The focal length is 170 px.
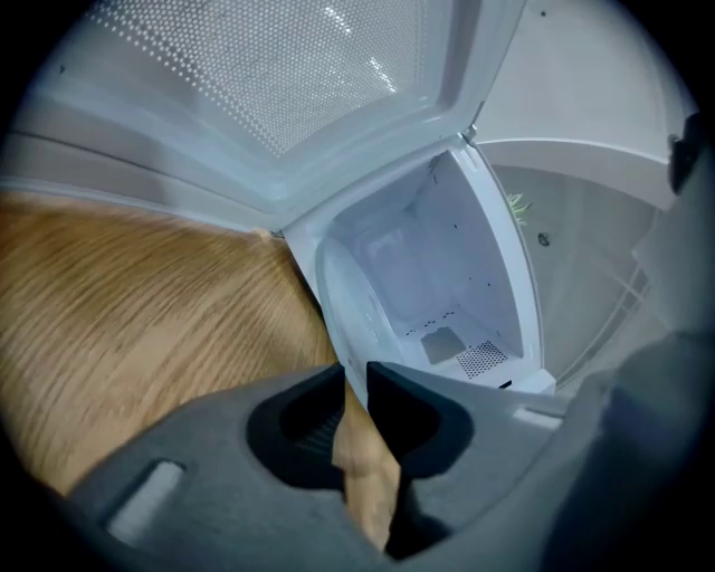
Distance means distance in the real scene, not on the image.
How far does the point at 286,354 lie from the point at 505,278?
0.798 ft

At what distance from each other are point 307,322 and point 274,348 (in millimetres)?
61

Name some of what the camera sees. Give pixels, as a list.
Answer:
- plate (342,308)

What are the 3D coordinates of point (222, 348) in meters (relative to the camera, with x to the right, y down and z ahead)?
(-0.081, 0.040, 0.083)

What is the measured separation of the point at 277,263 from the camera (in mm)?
178

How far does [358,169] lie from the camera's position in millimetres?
132

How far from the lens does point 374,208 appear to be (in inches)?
12.68

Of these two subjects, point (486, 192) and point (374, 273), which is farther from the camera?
point (374, 273)

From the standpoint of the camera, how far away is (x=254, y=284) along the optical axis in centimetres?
13.3

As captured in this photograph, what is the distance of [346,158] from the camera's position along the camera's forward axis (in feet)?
0.38

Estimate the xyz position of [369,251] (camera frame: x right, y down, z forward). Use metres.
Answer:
(0.033, -0.079, 0.430)

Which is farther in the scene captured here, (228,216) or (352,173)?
(352,173)

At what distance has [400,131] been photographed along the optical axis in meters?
0.10

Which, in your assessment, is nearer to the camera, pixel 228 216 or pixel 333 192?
pixel 228 216

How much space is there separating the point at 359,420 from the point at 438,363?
0.551ft

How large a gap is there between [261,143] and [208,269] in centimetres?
8.9

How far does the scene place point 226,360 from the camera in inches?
3.18

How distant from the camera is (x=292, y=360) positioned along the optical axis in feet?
0.43
